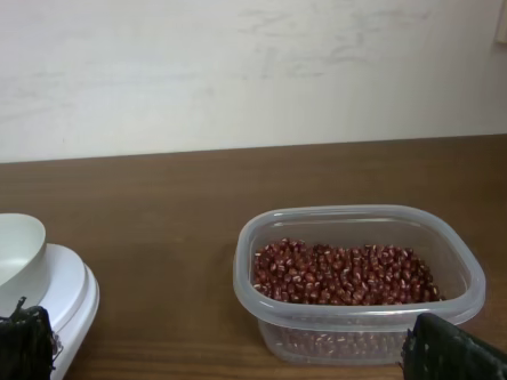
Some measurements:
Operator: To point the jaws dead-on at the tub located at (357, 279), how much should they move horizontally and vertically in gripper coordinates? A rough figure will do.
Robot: The sideways and vertical offset from the gripper's axis to the tub located at (357, 279) is 0.09 m to the right and 0.10 m down.
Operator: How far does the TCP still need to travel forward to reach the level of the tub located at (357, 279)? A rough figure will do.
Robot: Approx. 0.15 m.
